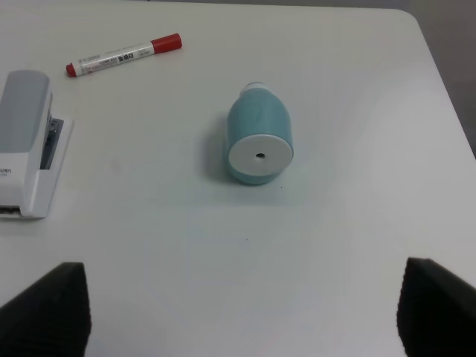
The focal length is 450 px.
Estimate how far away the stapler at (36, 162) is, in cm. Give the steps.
Physical size: about 13.8 cm
Opposite edges: (36, 71), (36, 217)
Size in the image = 217 - 71 = 146 px
Distance = focal length * physical size / size in the image = 450 * 13.8 / 146 = 42.5 cm
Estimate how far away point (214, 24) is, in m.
0.632
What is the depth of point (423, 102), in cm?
56.4
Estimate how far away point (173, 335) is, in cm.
37.3
